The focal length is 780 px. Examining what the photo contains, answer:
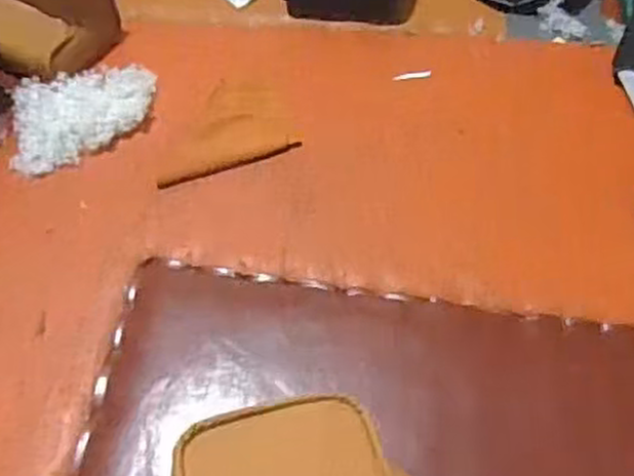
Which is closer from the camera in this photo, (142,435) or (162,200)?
(142,435)

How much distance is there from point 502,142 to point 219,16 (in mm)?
490

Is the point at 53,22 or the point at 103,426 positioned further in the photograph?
the point at 53,22

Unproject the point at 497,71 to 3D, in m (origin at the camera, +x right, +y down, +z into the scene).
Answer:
(0.275, -0.255, 1.140)

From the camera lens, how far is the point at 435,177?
1.038 m

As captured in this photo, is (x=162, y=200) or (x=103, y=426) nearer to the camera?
(x=103, y=426)

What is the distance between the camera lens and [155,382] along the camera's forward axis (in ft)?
2.945

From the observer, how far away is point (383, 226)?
100.3 centimetres

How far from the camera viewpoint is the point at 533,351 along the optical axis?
0.887 meters

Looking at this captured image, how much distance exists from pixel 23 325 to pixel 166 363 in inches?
6.88

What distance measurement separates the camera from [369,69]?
1148 mm

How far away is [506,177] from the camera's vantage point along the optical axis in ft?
3.386

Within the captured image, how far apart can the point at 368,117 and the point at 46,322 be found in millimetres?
488

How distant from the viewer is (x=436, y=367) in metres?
0.879

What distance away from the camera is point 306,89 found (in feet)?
3.689

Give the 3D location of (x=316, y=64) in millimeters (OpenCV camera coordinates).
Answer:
(1, -263, 1154)

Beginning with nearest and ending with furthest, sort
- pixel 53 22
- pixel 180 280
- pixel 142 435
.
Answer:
pixel 142 435 → pixel 180 280 → pixel 53 22

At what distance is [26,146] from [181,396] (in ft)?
1.382

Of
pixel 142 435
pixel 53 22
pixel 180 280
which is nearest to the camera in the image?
pixel 142 435

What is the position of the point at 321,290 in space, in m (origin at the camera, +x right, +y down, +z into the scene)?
(0.009, 0.062, 0.958)

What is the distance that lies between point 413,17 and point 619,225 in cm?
48.5

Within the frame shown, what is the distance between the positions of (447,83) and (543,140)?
0.174m

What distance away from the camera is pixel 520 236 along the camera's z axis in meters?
0.985
